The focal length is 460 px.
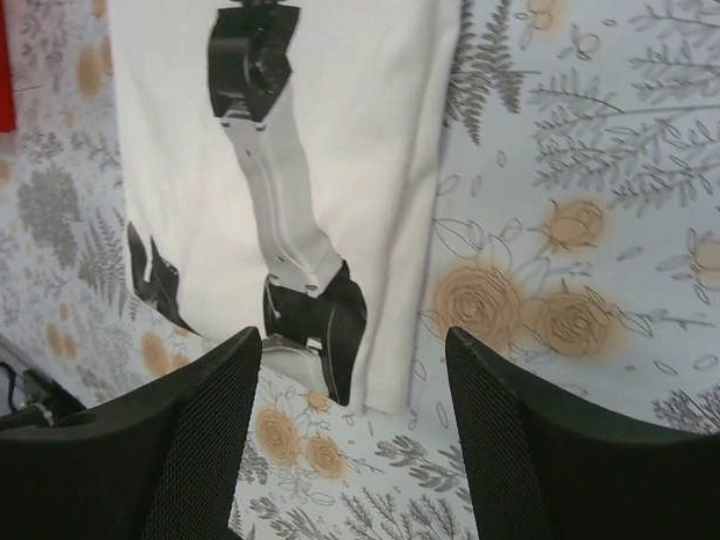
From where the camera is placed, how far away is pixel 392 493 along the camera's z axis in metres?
0.249

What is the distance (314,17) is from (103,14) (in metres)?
0.239

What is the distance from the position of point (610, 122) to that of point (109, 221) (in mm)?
378

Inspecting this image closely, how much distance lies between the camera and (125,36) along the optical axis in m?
0.289

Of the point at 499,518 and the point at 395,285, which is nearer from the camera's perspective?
the point at 499,518

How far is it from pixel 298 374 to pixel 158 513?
182 millimetres

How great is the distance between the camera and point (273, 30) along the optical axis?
0.212 m

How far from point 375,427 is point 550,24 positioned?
20.4 cm

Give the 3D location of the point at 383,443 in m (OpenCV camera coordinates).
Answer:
(0.013, 0.095, 0.248)

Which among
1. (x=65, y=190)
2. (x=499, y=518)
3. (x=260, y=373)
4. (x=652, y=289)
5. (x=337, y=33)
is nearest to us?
(x=499, y=518)

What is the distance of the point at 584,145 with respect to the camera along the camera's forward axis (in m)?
0.169

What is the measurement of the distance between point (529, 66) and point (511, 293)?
90 mm

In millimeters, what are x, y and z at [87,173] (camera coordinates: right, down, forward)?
(-240, -85, 397)

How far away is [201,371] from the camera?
102 millimetres

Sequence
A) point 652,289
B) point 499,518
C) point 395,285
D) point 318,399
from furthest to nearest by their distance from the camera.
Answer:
point 318,399 > point 395,285 > point 652,289 > point 499,518

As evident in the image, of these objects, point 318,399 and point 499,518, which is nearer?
point 499,518

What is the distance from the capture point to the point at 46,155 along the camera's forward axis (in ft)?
1.443

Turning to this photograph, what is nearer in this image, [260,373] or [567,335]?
[567,335]

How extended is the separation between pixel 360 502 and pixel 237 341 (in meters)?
0.185

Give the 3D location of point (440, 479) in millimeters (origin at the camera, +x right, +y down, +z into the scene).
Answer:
(41, 107, 230)

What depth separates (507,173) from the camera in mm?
187

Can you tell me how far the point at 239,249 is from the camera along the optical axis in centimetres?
24.5

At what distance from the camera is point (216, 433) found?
0.102 metres
